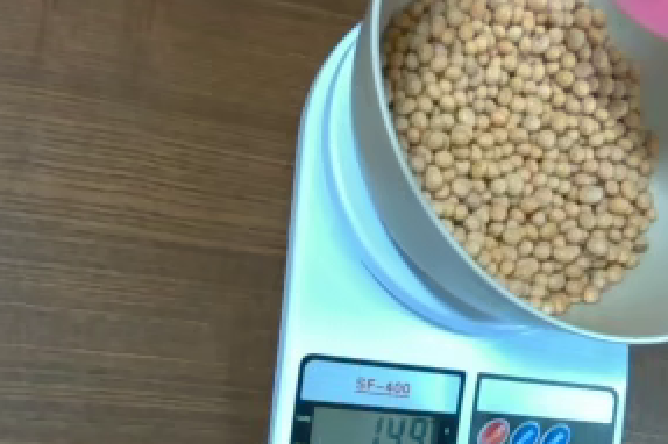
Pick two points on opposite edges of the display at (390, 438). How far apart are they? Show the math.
Real size ~ 4.9 cm
Opposite edges: (312, 433), (435, 441)
Size in pixels = sqrt((435 - 312)**2 + (441 - 433)**2) = 123 px
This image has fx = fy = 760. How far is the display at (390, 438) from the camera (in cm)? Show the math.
Distance from the camera = focal length * real size / size in pixels = 760 * 4.9 / 123 = 30.3 cm
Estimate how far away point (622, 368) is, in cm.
32.0
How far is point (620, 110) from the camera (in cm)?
29.8
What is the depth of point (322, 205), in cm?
28.5
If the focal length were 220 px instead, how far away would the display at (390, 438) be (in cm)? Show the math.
Distance from the camera = focal length * real size / size in pixels = 220 * 4.9 / 123 = 8.8 cm
